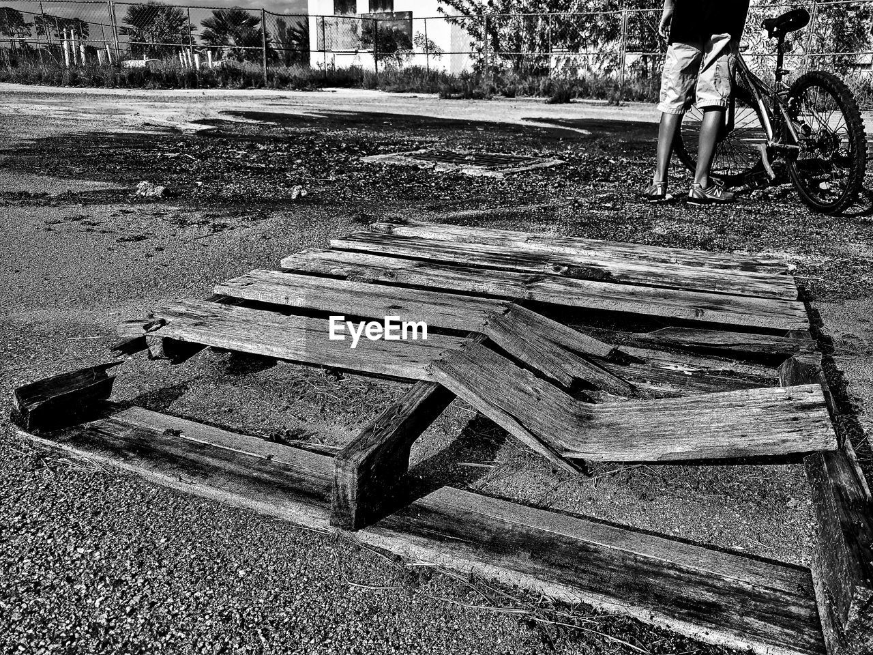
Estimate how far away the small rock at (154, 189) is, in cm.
578.9
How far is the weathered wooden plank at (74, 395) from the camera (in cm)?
224.2
